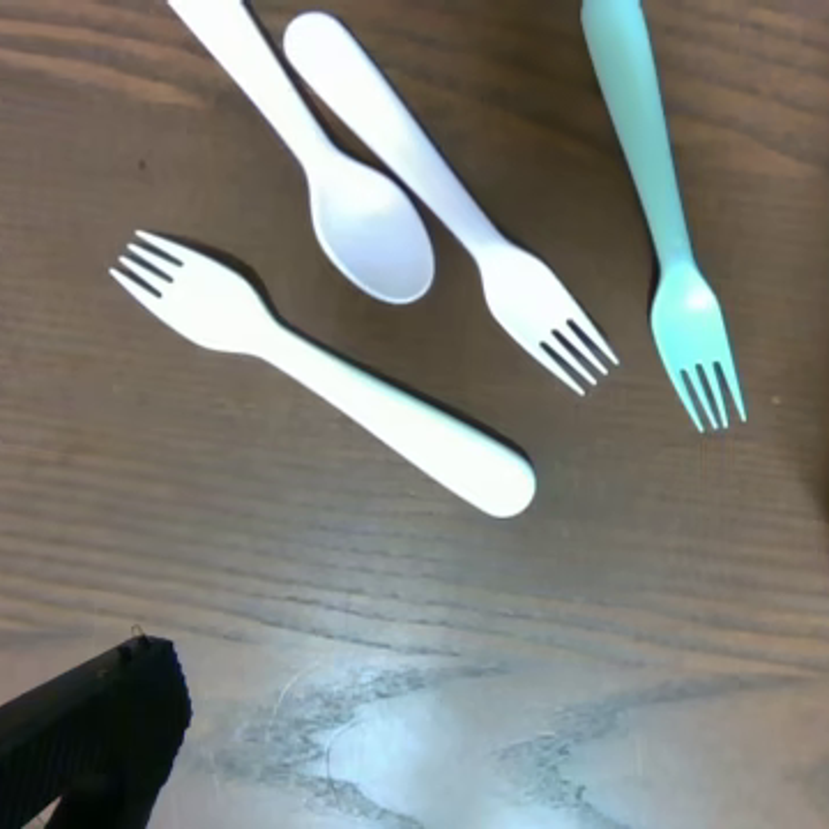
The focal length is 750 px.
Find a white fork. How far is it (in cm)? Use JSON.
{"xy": [187, 288], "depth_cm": 24.9}
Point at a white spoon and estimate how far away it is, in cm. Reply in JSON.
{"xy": [367, 219], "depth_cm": 25.3}
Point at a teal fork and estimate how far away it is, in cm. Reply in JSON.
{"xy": [689, 330], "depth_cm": 26.3}
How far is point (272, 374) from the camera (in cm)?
25.3
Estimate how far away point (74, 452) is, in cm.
24.6
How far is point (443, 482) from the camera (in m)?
0.257
